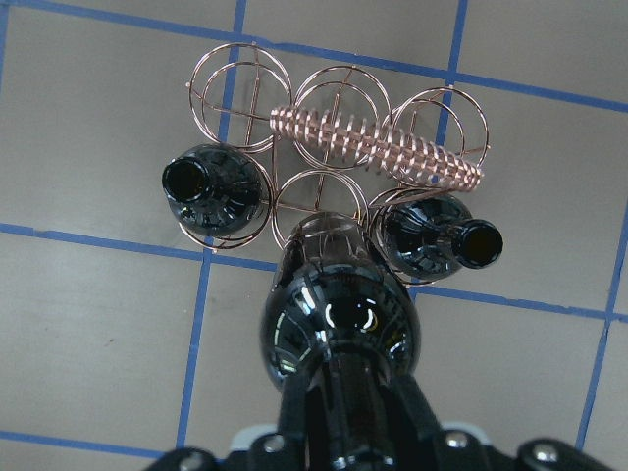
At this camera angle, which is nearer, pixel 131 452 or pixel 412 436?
pixel 412 436

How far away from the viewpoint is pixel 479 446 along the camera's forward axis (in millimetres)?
108

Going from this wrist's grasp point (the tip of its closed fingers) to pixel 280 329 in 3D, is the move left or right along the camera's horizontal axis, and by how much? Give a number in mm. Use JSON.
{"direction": "left", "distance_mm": 28}

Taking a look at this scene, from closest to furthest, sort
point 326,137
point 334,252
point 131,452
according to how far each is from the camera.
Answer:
point 326,137 → point 334,252 → point 131,452

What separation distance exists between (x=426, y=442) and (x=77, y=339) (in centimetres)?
50.4

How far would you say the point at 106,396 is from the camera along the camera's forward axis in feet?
1.701

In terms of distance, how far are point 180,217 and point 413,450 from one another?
10.55 inches

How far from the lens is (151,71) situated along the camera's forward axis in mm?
482

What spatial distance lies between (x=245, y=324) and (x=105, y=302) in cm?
15.8

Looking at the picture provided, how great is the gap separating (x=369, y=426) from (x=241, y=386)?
1.419ft

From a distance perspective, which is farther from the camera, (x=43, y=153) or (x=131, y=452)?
(x=131, y=452)

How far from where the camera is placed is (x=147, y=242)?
1.645 ft

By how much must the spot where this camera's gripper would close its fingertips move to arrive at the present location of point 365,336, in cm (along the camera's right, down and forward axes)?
(0.7, -1.9, 2.1)

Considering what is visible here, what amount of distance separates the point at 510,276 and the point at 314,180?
25.3cm

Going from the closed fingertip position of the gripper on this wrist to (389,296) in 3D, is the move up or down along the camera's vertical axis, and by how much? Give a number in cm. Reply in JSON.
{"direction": "up", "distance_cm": 3.2}

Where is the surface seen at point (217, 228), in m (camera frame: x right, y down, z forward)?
(-0.076, -0.003, 0.337)

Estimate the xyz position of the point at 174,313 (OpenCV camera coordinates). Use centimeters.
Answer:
(-16.4, 9.1, 51.1)

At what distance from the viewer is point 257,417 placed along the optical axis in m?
0.528

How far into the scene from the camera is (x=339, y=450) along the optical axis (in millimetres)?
112

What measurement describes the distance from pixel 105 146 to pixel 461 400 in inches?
19.57

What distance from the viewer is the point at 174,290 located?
50.8 centimetres

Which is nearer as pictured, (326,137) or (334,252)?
(326,137)

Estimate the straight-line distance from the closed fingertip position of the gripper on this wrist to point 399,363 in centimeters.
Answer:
3.8

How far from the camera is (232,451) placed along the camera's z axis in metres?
0.108

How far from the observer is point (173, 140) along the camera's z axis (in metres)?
0.490

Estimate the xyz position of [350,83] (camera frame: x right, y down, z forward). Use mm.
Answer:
(33, -161, 490)

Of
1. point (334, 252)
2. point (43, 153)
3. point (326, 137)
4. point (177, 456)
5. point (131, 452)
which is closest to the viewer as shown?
point (177, 456)
